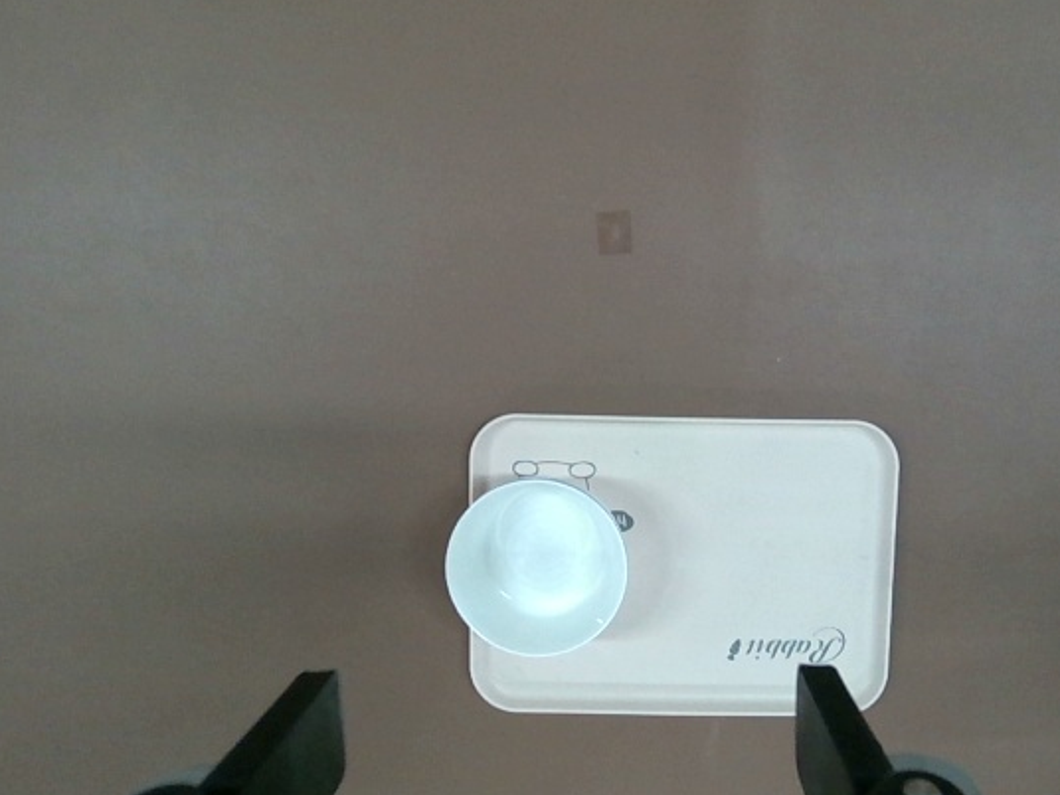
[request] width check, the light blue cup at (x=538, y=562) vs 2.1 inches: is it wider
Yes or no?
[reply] yes
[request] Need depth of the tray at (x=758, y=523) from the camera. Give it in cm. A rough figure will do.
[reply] 56 centimeters
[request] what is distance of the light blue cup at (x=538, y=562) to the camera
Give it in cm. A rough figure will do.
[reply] 54 centimeters
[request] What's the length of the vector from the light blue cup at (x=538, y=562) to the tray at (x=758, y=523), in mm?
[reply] 161 millimeters
